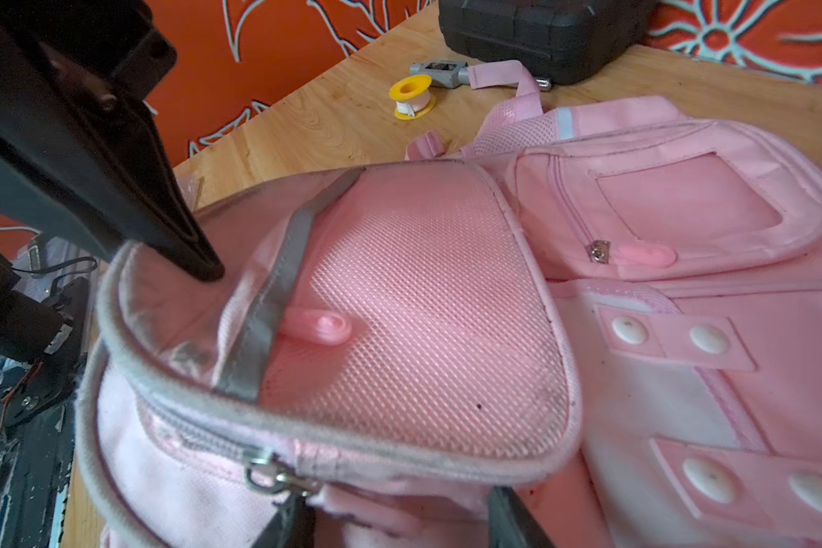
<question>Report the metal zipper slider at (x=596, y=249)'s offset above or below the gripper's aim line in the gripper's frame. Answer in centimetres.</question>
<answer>up by 2.3 cm</answer>
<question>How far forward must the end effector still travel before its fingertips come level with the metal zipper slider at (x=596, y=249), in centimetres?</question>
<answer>approx. 12.3 cm</answer>
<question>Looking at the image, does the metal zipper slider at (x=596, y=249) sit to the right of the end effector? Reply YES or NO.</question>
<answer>YES</answer>
